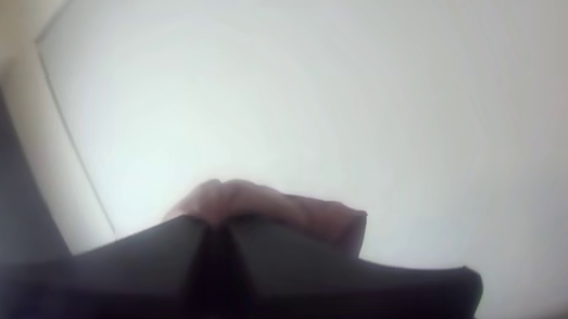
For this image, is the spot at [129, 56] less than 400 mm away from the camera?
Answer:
No.
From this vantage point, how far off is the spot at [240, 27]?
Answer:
It's roughly 757 mm from the lens.
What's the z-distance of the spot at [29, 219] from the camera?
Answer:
Close to 1563 mm.
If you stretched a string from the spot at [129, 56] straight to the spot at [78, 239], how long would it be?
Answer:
Roughly 1068 mm in a straight line.
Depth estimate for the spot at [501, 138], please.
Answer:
About 596 mm.
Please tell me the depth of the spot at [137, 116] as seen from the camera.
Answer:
About 1009 mm from the camera.
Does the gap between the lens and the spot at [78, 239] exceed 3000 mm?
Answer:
No.
